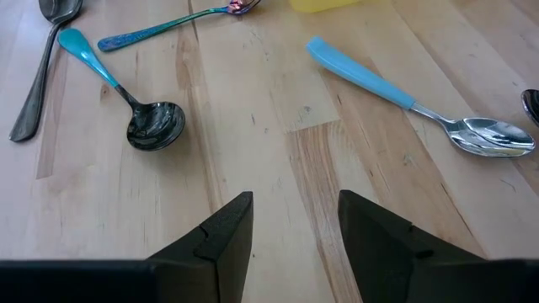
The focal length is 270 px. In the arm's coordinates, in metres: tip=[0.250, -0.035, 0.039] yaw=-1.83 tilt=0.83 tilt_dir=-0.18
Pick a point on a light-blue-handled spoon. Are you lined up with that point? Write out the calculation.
Light-blue-handled spoon: at (487, 137)
Going straight down, the gripper lands at: (298, 231)
Gap right in the picture ~ 0.115 m
Gap up in the picture ~ 0.049 m
Picture right, in the arm's axes = (cos(yaw), sin(yaw)) = (cos(-1.83), sin(-1.83)) = (-0.256, -0.967)
Picture up, in the arm's axes = (-sin(yaw), cos(yaw)) = (0.967, -0.256)
Move = gap right * picture right + gap up * picture up = 0.115 * (-0.256, -0.967) + 0.049 * (0.967, -0.256) = (0.018, -0.124) m
New position = tip + move = (0.250, -0.035) + (0.018, -0.124) = (0.268, -0.159) m
Length of the move = sqrt(0.018**2 + (-0.124)**2) = 0.125 m
Lined up (within 0.02 m)? 0.125 >= 0.02, so no
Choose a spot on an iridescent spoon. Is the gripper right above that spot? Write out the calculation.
Iridescent spoon: at (139, 34)
Going straight down, the gripper lands at: (298, 231)
Gap right in the picture ~ -0.136 m
Gap up in the picture ~ 0.179 m
Picture right, in the arm's axes = (cos(yaw), sin(yaw)) = (cos(-1.83), sin(-1.83)) = (-0.256, -0.967)
Picture up, in the arm's axes = (-sin(yaw), cos(yaw)) = (0.967, -0.256)
Move = gap right * picture right + gap up * picture up = -0.136 * (-0.256, -0.967) + 0.179 * (0.967, -0.256) = (0.208, 0.086) m
New position = tip + move = (0.250, -0.035) + (0.208, 0.086) = (0.458, 0.051) m
Length of the move = sqrt(0.208**2 + 0.086**2) = 0.225 m
Lined up (within 0.02 m)? 0.225 >= 0.02, so no
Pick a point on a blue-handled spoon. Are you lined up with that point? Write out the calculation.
Blue-handled spoon: at (157, 120)
Going straight down, the gripper lands at: (298, 231)
Gap right in the picture ~ -0.091 m
Gap up in the picture ~ 0.071 m
Picture right, in the arm's axes = (cos(yaw), sin(yaw)) = (cos(-1.83), sin(-1.83)) = (-0.256, -0.967)
Picture up, in the arm's axes = (-sin(yaw), cos(yaw)) = (0.967, -0.256)
Move = gap right * picture right + gap up * picture up = -0.091 * (-0.256, -0.967) + 0.071 * (0.967, -0.256) = (0.092, 0.070) m
New position = tip + move = (0.250, -0.035) + (0.092, 0.070) = (0.342, 0.035) m
Length of the move = sqrt(0.092**2 + 0.070**2) = 0.116 m
Lined up (within 0.02 m)? 0.116 >= 0.02, so no
